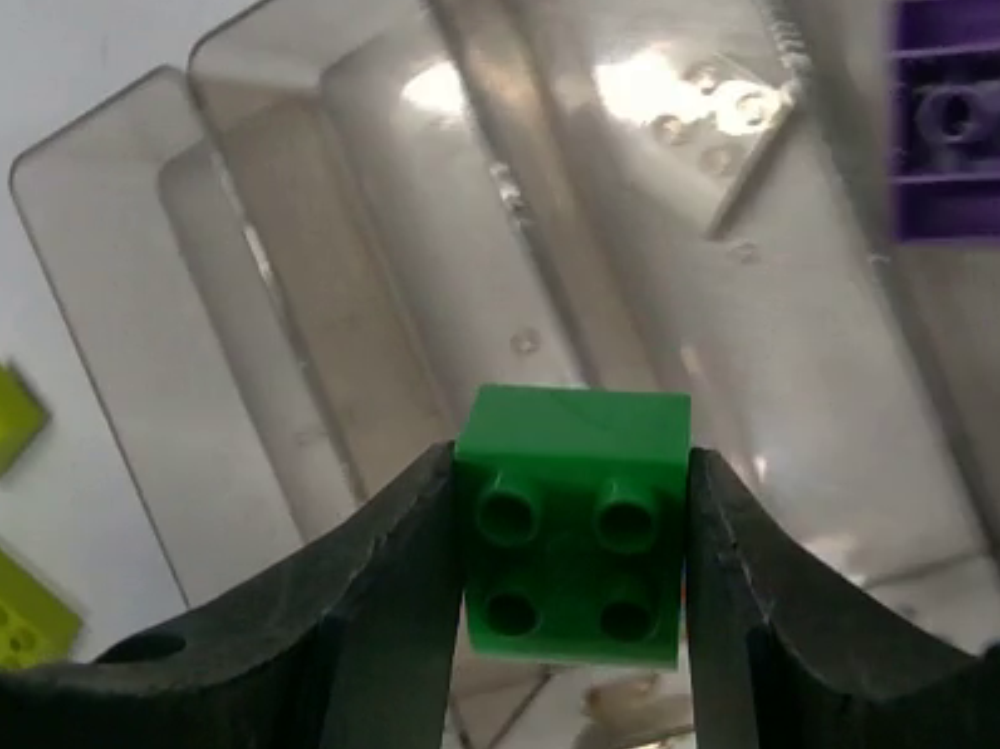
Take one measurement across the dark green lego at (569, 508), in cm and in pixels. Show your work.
Actual size ≈ 4.0 cm
Endpoints: (562, 659), (575, 390)
Apparent size = √((575 - 562)² + (659 - 390)²) = 269 px
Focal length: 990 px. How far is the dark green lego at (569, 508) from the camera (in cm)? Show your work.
Depth = focal length · actual size / apparent size = 990 · 4.0 / 269 = 14.7 cm
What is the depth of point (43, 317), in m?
0.393
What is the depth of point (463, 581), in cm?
13.7
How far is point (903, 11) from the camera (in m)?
0.247
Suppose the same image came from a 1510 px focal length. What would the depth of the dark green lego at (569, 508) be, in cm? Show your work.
Depth = focal length · actual size / apparent size = 1510 · 4.0 / 269 = 22.5 cm
